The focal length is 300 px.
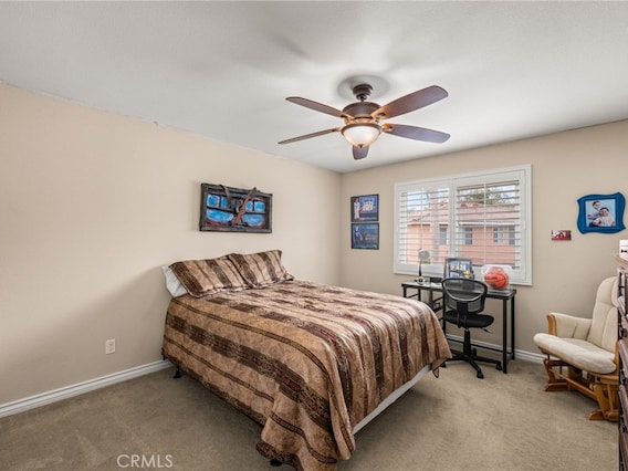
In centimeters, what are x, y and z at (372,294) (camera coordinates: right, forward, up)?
(56, 292, -57)

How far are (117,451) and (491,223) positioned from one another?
3989mm

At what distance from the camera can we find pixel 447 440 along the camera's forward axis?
1.96 m

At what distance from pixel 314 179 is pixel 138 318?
2.98 metres

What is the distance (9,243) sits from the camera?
2319mm

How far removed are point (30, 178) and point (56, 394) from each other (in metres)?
1.74

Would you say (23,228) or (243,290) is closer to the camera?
(23,228)

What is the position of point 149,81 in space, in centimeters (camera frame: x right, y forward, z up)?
(-122, 227, 114)

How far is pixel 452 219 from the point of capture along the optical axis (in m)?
3.88

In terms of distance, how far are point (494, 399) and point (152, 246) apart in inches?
133

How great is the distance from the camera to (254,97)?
98.1 inches

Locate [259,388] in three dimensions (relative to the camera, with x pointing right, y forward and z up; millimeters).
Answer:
(-329, 1836, -924)

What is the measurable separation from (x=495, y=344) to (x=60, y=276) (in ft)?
14.5

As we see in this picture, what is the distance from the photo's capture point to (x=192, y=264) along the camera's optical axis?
3090 millimetres

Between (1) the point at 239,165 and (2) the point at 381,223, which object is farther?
(2) the point at 381,223

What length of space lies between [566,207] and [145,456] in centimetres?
415

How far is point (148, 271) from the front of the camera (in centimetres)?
304

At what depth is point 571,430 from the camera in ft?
6.68

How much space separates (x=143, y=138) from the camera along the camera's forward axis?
3.01 meters

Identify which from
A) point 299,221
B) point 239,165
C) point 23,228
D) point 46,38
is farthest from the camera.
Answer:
point 299,221

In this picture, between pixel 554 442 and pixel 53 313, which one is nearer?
pixel 554 442

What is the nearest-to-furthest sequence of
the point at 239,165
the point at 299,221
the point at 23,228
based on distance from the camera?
the point at 23,228 → the point at 239,165 → the point at 299,221

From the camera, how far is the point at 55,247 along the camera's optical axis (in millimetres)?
2517
